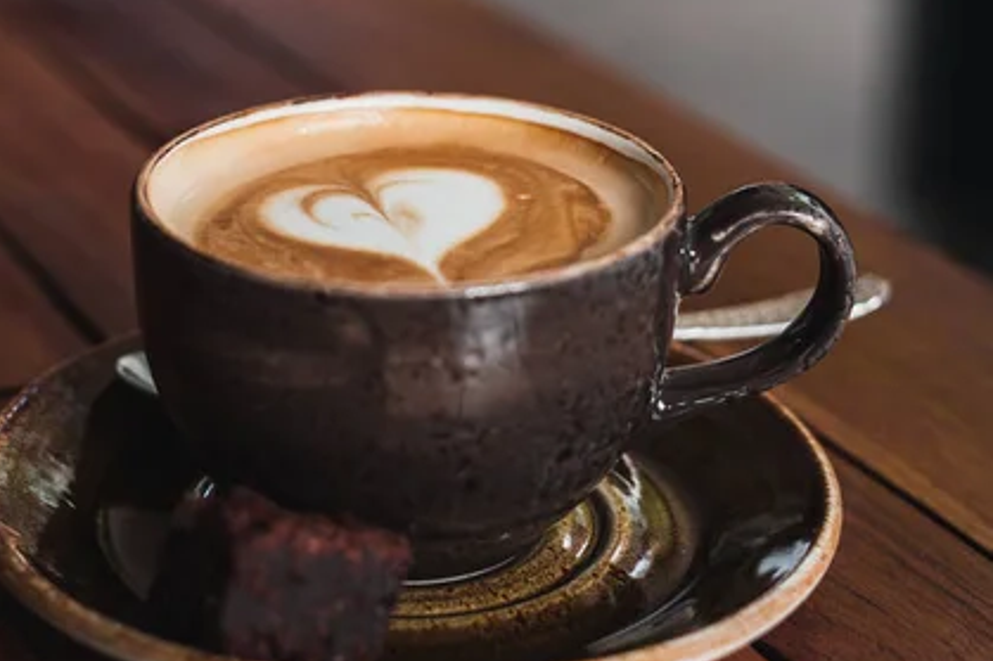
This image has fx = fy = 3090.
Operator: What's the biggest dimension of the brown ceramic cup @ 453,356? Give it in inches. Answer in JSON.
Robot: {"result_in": 4.6}
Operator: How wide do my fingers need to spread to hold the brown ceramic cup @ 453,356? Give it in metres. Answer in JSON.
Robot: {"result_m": 0.080}
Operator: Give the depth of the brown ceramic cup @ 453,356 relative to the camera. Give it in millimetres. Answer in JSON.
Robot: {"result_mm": 516}
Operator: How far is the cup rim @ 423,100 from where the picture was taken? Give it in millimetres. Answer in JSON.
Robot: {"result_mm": 606}
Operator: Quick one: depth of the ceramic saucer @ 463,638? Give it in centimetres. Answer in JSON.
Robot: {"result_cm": 53.1}
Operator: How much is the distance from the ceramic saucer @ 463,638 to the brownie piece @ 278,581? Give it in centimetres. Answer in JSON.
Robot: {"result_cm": 4.3}
